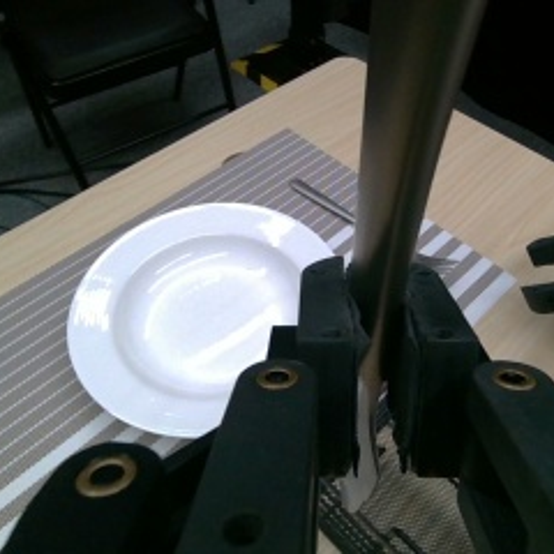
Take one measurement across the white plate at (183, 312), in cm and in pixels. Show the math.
Physical size ≈ 20.7 cm
Opposite edges: (105, 410), (259, 205)
Size in pixels = √((259 - 105)² + (410 - 205)²) = 256 px
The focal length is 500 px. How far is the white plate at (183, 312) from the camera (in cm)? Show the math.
Distance = focal length × physical size / size in pixels = 500 × 20.7 / 256 = 40.4 cm
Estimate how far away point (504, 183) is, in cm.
52.6
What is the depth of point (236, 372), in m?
0.377
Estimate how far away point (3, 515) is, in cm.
32.0
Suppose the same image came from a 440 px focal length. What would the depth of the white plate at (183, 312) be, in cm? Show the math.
Distance = focal length × physical size / size in pixels = 440 × 20.7 / 256 = 35.6 cm
